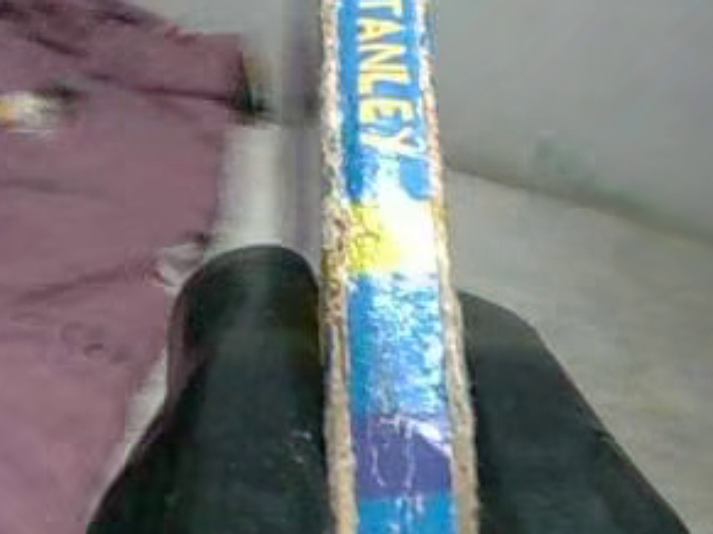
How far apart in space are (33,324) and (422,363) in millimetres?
719

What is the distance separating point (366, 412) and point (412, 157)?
2.2cm

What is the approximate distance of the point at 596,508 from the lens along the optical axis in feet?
0.21

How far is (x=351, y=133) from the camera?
0.260 ft

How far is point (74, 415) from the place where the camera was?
2.183 ft

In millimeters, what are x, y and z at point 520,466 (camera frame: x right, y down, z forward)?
(11, 13, 67)

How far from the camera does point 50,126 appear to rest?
104.3 centimetres

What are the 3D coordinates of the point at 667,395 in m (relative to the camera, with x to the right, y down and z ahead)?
(0.300, 0.124, 0.992)

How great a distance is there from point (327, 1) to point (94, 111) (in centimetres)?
107.2

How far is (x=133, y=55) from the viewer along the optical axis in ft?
4.08

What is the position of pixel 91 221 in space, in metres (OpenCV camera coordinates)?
(-0.245, -0.043, 0.901)

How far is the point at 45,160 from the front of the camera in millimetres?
978

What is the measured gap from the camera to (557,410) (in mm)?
72

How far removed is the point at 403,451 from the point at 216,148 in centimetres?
111.0

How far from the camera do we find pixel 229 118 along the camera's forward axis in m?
1.24

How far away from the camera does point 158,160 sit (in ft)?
3.47
